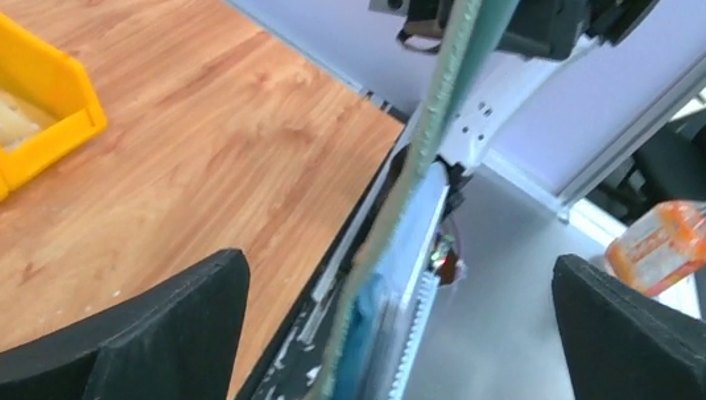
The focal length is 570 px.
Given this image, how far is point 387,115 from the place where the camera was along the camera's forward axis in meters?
0.88

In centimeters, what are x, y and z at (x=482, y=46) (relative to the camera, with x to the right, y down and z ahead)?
(3.0, -3.5, 12.9)

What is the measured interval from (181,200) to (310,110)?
10.12 inches

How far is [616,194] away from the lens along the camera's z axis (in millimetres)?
2610

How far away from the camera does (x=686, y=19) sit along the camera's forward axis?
722 mm

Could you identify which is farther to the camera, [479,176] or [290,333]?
[479,176]

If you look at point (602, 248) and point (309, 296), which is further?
point (602, 248)

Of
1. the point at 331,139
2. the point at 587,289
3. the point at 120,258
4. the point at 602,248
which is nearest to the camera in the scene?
the point at 587,289

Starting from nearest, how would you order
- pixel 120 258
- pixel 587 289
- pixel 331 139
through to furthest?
pixel 587 289 → pixel 120 258 → pixel 331 139

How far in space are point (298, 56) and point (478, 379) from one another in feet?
1.73

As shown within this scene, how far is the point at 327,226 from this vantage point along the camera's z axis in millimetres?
679

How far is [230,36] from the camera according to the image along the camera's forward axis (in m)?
0.82

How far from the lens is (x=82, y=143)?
22.49 inches

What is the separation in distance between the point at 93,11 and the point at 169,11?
0.10 meters

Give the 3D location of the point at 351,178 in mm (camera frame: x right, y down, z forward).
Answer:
(0, -28, 750)

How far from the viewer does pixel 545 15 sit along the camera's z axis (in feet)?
0.64

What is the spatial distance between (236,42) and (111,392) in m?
0.79

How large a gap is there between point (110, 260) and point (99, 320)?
47.8 centimetres

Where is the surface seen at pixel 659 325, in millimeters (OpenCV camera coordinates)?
(49, 20, 88)

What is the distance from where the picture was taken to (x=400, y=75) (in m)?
0.93

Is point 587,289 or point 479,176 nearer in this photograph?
point 587,289

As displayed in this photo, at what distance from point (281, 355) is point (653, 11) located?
0.65 m

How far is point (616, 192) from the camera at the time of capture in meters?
2.61
